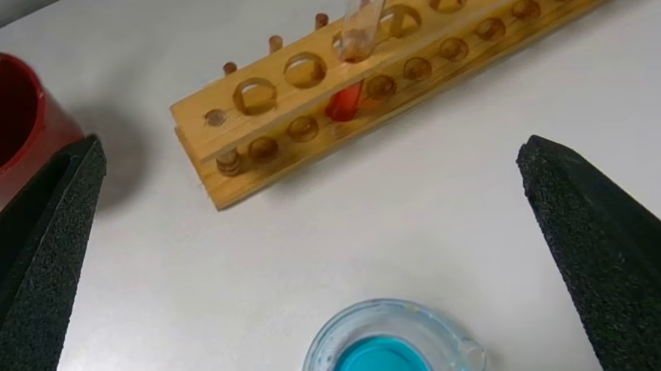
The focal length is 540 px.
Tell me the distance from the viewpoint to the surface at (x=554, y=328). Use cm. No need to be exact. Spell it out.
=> Thirty-three centimetres.
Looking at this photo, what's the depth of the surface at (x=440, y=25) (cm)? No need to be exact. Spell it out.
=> Twenty-nine centimetres.
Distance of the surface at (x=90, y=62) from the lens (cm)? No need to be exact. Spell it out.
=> Thirty-eight centimetres.
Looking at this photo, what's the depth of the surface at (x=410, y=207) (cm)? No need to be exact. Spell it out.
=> Thirty-five centimetres.
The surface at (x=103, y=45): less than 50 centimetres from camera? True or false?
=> True.
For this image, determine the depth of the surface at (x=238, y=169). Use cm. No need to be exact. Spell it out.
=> Thirty-four centimetres.
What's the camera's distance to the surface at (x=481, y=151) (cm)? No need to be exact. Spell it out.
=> Thirty-six centimetres.
